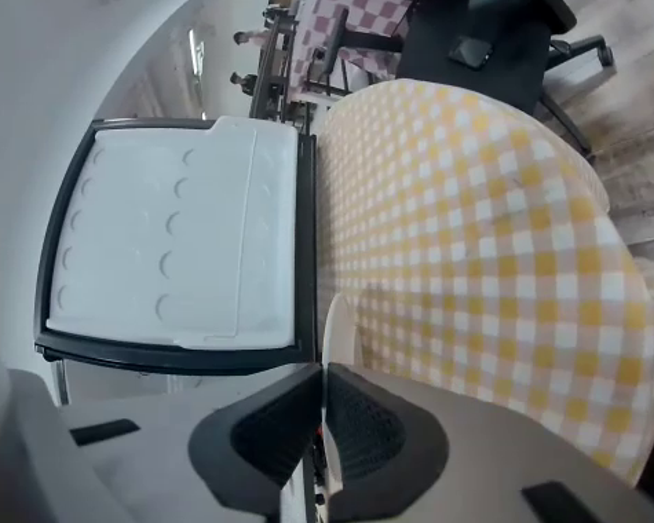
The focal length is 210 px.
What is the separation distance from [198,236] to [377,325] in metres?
0.26

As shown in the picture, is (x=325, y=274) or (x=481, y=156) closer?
(x=481, y=156)

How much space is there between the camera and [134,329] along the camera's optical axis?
8.10 inches

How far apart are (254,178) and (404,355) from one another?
288 millimetres

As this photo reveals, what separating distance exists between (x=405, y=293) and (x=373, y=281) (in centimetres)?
4.8

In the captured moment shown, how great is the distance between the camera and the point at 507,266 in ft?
0.29

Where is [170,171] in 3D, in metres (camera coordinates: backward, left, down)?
(-0.265, 0.244, -0.142)

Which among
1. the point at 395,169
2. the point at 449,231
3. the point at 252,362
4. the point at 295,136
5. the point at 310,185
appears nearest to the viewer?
the point at 449,231

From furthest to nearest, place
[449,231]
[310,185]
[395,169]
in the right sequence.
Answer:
[310,185]
[395,169]
[449,231]

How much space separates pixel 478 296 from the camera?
104mm

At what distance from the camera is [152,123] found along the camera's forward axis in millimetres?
257

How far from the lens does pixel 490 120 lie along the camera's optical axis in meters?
0.09

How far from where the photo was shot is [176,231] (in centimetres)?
26.0

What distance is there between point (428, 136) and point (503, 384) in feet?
0.56

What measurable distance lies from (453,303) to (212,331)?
27.0cm

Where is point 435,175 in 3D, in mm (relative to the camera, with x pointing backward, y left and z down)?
(-134, -78, -62)

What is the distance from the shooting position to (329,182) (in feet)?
1.10

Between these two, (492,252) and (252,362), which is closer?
(492,252)

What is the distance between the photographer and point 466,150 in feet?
0.36

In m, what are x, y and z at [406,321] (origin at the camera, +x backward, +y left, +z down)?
(-0.160, -0.065, 0.049)

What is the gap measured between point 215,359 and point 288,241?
0.18 m

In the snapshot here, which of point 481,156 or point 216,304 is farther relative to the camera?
point 216,304

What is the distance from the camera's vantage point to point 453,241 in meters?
0.12
